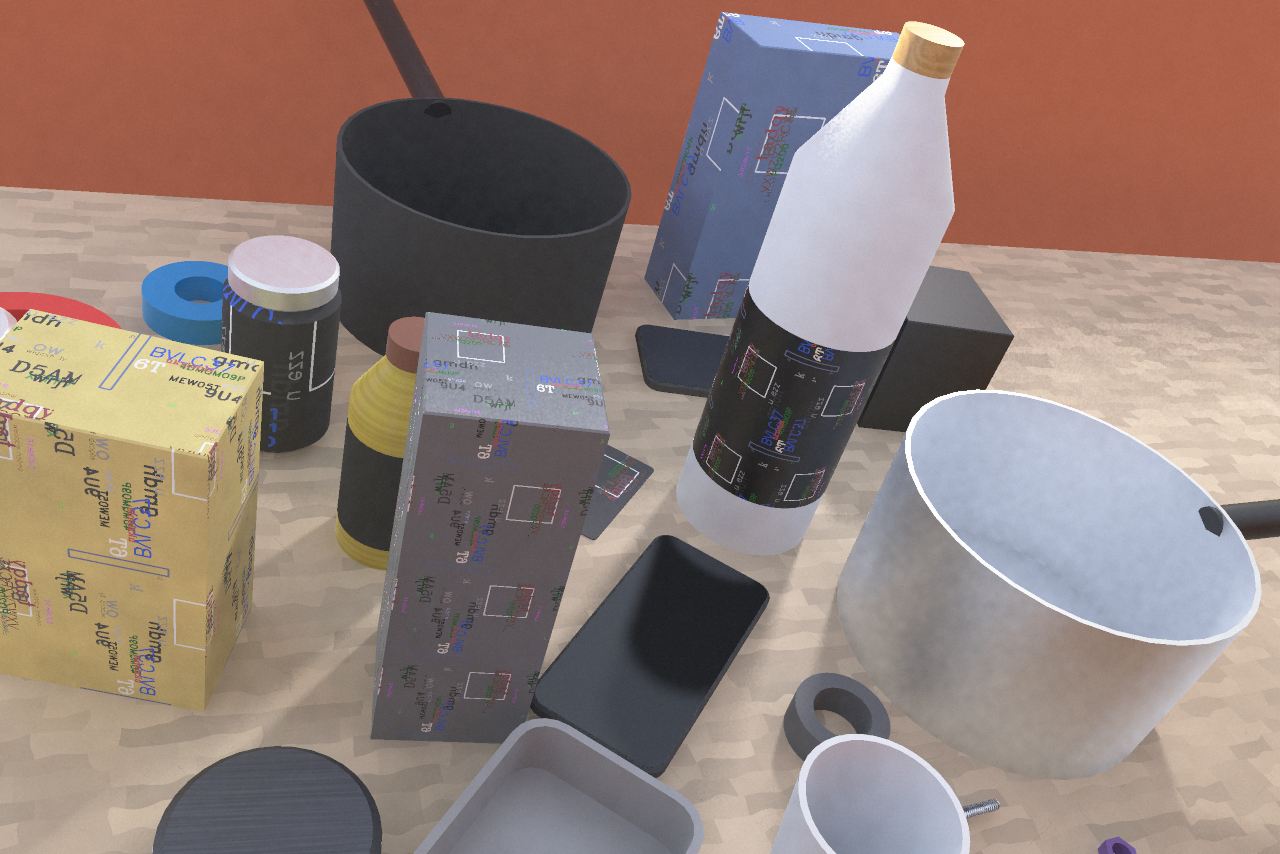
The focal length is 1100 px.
Question: Where along the depth axis is the bottle at (825,303), counting from the camera?
Options: 57 cm | 81 cm
Answer: 57 cm

Question: What depth would a depth sensor at the camera report for pixel (199,555)?
Options: 223 cm | 44 cm | 130 cm | 76 cm
Answer: 44 cm

Question: I need to know if the box at (484,525) is closer than 20 cm to the camera.
Options: Yes | No
Answer: No

Question: Depth reading at the phone at (652,653)?
Options: 19 cm | 58 cm | 33 cm
Answer: 58 cm

Question: Pixel (497,70) — depth?
Options: 66 cm | 238 cm | 101 cm | 155 cm
Answer: 101 cm

Question: Next: pixel (1011,574) or pixel (195,665), which is closer to the camera?
Options: pixel (195,665) | pixel (1011,574)
Answer: pixel (195,665)

